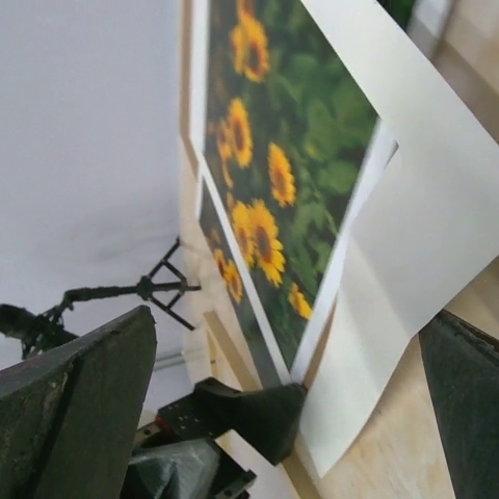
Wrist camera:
<question>am i left of the white sheet at (453, 203)</question>
<answer>yes</answer>
<question>Along the approach vector, what's the offset from the TCP to the white sheet at (453, 203)?</question>
<answer>3.2 centimeters</answer>
